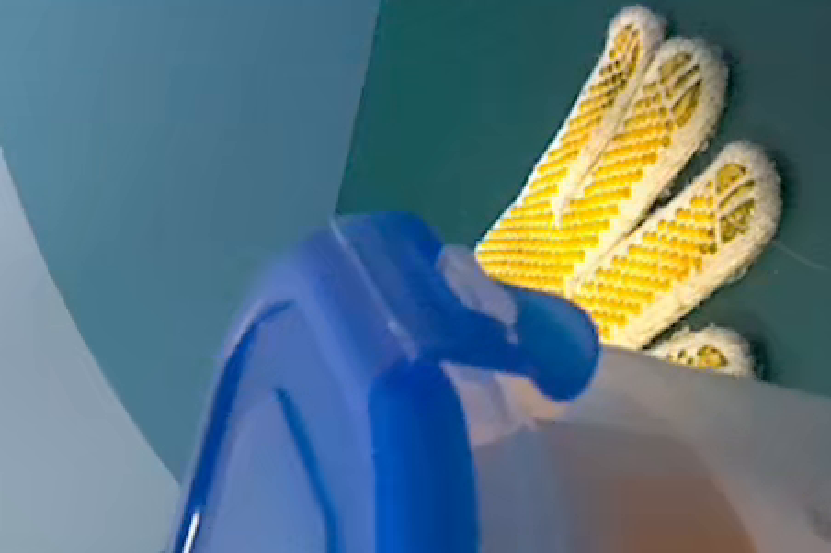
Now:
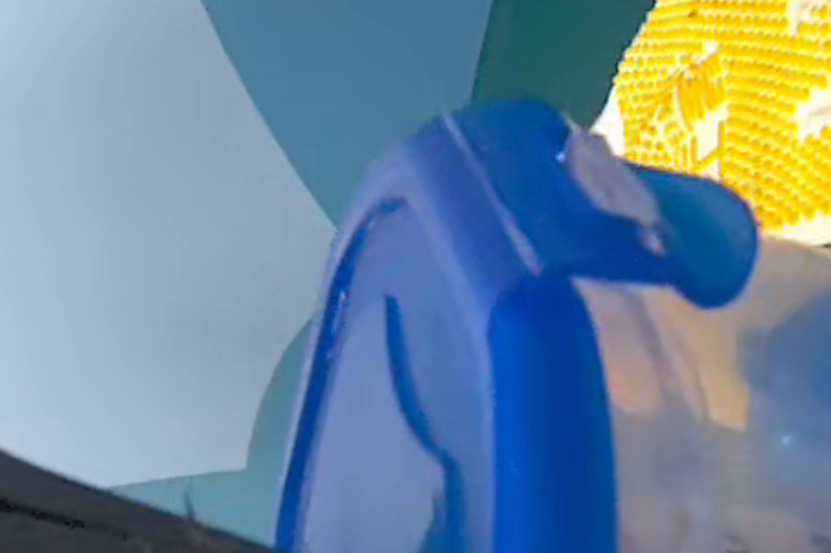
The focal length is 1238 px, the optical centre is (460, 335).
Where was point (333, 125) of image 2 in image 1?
[165, 383]
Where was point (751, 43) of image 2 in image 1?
hidden
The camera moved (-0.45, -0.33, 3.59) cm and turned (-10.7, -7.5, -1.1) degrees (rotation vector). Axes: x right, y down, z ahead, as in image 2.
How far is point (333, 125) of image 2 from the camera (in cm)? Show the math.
Match in image 1: (165, 383)
Lens distortion: small, but non-square pixels can throw off triangulation
Depth ≈ 60.7 cm
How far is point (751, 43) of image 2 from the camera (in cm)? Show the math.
Match in image 1: hidden, so can't triangulate
Depth ≈ 33.7 cm
